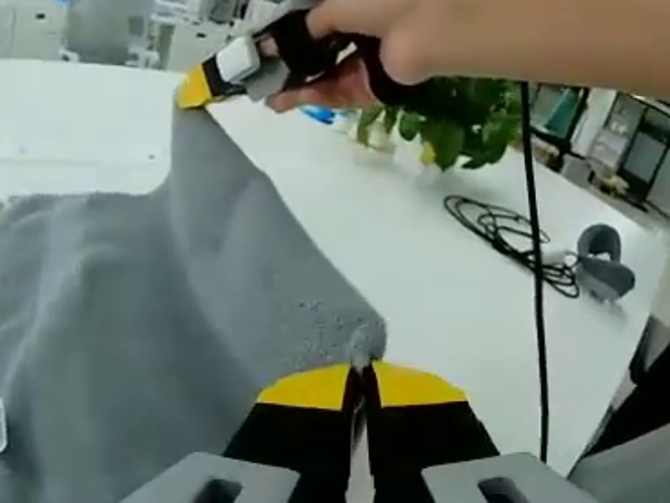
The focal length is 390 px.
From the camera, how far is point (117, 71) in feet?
2.64

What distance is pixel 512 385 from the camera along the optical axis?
0.34 metres

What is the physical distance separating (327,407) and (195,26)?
2.82m

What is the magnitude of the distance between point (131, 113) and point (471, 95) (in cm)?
64.4

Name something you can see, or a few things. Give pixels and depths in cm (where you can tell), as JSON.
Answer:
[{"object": "black coiled cable", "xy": [509, 229]}, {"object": "grey towel", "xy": [146, 309], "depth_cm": 28.1}, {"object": "potted plant", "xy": [445, 111], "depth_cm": 67.4}]

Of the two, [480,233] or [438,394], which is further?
[480,233]

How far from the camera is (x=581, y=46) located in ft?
0.40

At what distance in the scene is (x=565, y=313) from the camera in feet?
1.63

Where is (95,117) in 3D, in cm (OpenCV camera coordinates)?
(-42.7, -21.2, 55.0)

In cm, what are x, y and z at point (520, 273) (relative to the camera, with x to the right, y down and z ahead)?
(29.4, 4.3, 56.9)

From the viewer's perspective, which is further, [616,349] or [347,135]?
[347,135]

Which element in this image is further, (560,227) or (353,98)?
(560,227)

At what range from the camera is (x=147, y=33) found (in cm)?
206.6

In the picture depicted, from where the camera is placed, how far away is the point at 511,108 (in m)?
0.67

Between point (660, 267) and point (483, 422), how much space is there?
1.01 meters

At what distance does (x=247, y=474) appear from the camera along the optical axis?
6.4 centimetres

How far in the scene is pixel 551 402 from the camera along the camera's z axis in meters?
0.33

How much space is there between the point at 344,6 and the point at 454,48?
0.07 m
